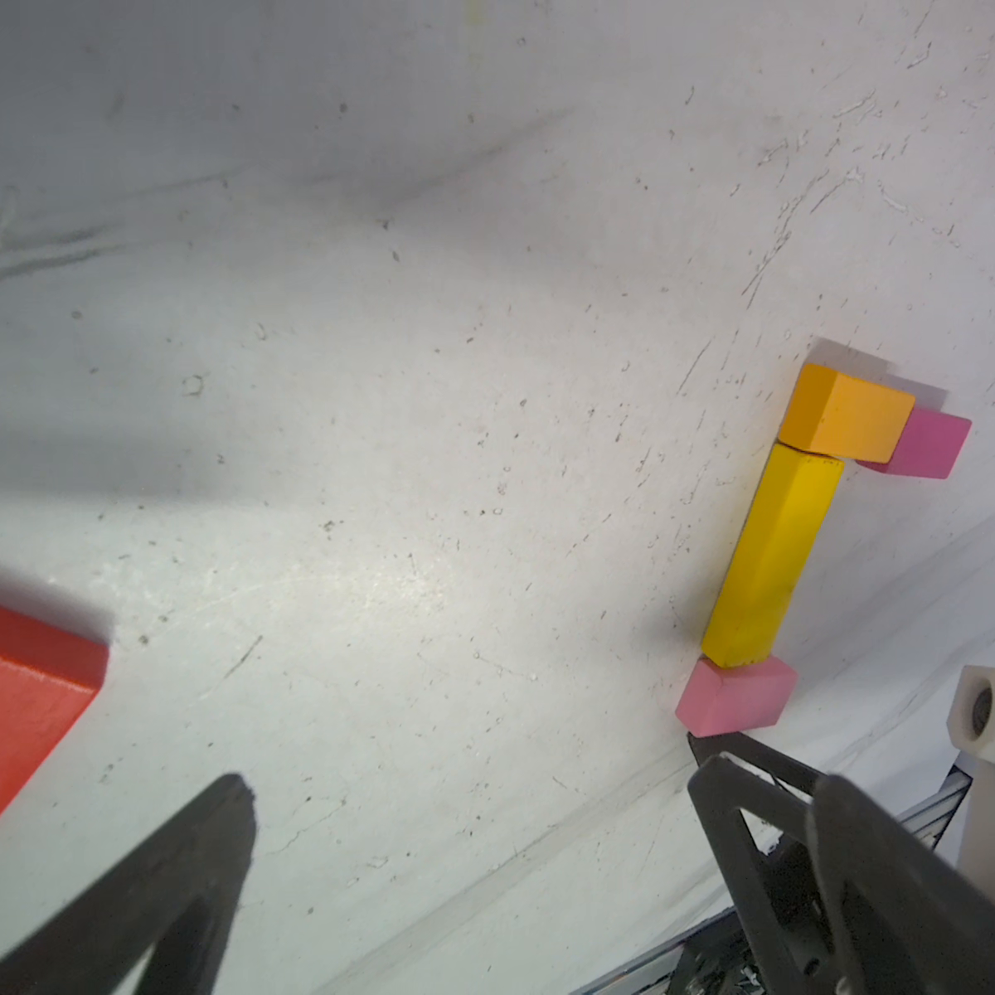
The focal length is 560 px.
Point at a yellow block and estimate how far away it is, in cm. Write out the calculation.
Position in the image: (796, 488)
Endpoints: (727, 667), (809, 454)
Apparent size = √((809 − 727)² + (667 − 454)²) = 228 px
Physical size ≈ 9.0 cm
Distance from the camera = focal length × physical size / apparent size = 560 × 9.0 / 228 = 22.1 cm
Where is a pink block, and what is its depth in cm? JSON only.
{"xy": [735, 699], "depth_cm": 25.0}
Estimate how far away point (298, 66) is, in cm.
10.8
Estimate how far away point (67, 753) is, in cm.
13.3
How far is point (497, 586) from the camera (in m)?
0.179
